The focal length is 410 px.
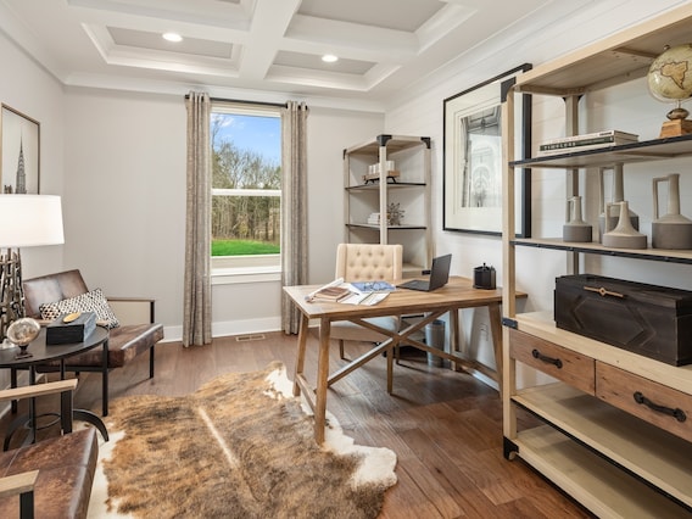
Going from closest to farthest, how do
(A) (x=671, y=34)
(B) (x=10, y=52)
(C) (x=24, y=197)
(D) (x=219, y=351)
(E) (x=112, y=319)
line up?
(A) (x=671, y=34) → (C) (x=24, y=197) → (B) (x=10, y=52) → (E) (x=112, y=319) → (D) (x=219, y=351)

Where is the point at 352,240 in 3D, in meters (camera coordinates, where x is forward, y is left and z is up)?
(4.76, -0.07, 0.22)

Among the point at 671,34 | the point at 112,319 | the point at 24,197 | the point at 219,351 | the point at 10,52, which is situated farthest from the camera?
the point at 219,351

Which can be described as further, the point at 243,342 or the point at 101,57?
the point at 243,342

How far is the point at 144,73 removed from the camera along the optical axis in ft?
12.2

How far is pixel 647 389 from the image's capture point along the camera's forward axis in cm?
157

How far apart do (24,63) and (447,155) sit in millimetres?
3368

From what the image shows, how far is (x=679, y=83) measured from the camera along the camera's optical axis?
157 centimetres

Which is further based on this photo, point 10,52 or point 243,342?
point 243,342

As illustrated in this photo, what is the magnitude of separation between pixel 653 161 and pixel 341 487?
2.21 m

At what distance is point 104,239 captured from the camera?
3.94m

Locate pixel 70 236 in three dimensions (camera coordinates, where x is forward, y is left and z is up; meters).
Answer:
(3.83, 2.65, 0.22)

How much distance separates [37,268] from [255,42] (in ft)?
8.14

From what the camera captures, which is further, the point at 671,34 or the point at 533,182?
the point at 533,182

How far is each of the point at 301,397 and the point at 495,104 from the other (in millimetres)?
2586

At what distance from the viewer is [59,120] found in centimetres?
364

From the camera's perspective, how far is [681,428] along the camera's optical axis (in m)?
1.46

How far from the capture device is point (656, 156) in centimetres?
199

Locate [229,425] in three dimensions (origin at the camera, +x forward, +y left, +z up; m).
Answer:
(2.50, 0.72, -1.02)

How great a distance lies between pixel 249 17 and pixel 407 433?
295 cm

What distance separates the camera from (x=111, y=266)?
3976 mm

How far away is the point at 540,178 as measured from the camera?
2.77 meters

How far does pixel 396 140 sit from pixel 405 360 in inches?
80.3
